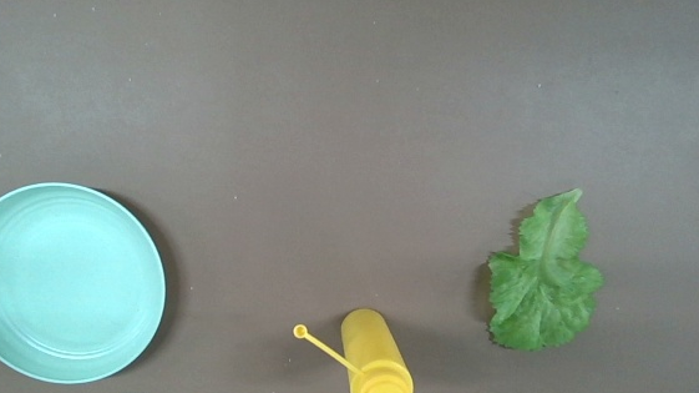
Of the two, the yellow mustard bottle at x=374, y=363 and the mint-green plate at x=57, y=283, the farther is the mint-green plate.
The true length of the ruffled green lettuce leaf at x=546, y=276, not its pixel size, is 0.138 m.
The ruffled green lettuce leaf at x=546, y=276 lies at roughly 0.477 m from the camera.
The real-world width of the ruffled green lettuce leaf at x=546, y=276 is close to 0.096 m.
